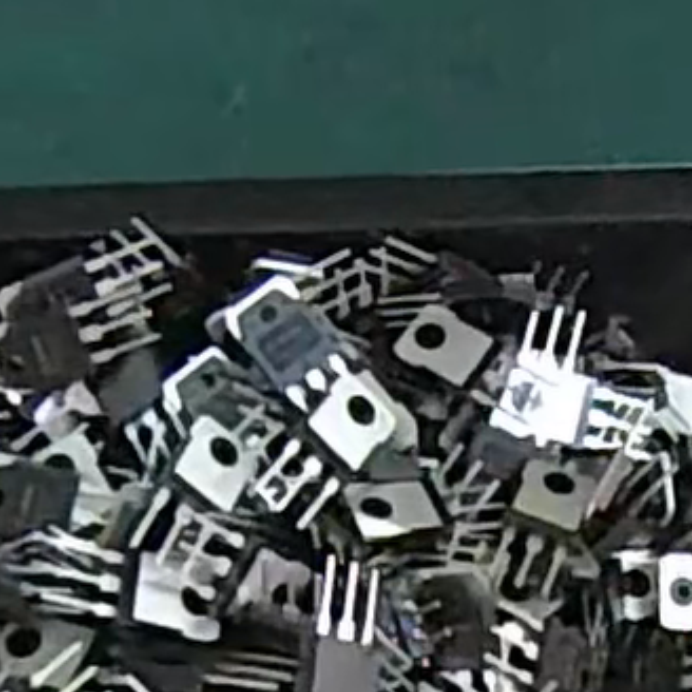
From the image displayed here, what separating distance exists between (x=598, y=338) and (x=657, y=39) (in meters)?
0.12

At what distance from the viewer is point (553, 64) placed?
40.8cm

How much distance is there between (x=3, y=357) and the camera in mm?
295

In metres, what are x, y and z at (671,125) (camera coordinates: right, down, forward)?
(0.093, -0.063, 0.393)

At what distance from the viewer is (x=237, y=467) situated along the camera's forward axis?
0.913 ft

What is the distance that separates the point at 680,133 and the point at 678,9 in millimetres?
43

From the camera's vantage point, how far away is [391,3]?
1.421 feet

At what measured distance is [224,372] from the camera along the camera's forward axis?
29.2cm

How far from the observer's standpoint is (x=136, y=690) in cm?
25.9

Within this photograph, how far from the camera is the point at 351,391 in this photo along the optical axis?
0.29 meters

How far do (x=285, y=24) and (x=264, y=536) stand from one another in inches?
8.42

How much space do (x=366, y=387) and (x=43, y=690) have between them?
85mm

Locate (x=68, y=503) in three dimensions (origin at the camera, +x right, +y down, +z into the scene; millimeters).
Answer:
(-54, 31, 281)

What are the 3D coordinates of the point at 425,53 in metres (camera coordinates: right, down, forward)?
(0.024, -0.088, 0.420)

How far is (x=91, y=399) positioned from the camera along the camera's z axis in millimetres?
302

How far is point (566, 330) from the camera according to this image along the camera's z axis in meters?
0.32
